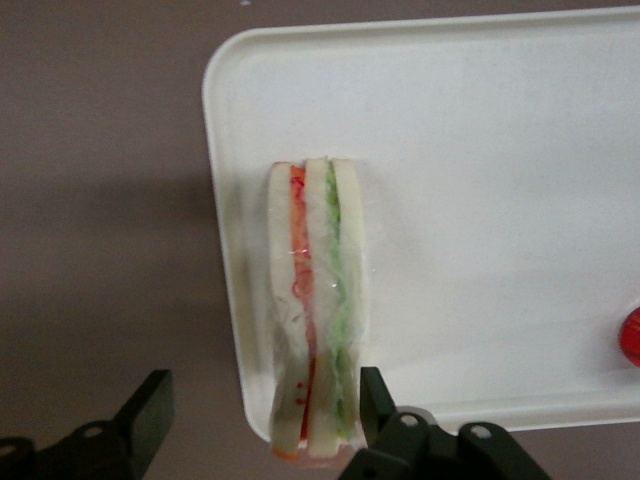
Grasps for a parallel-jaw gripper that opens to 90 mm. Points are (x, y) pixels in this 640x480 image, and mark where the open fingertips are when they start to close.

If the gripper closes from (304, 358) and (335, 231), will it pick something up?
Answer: No

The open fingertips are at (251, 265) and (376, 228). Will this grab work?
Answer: Yes

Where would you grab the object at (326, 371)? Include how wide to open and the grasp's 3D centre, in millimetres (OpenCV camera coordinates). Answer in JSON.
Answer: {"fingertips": [[247, 301], [390, 293]], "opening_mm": 67, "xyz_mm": [-2, 25, 183]}

